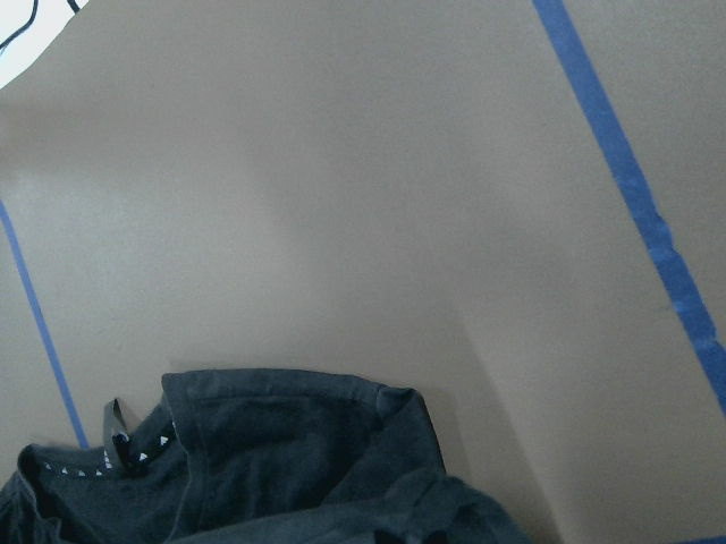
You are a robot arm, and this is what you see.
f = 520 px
[INFO] d(the point at (478,203), the point at (685,139)) (cm): 8
[INFO] the point at (642,164) camera range (cm): 21
[INFO] the point at (174,269) camera distance (cm): 33
[INFO] the point at (174,269) / the point at (642,164) distance (cm): 26
[INFO] sensor-to-point at (685,139) distance (cm): 20
[INFO] the point at (615,132) depth from viewpoint (cm): 21
[INFO] real distance the point at (577,305) to the point at (615,132) (cm): 7
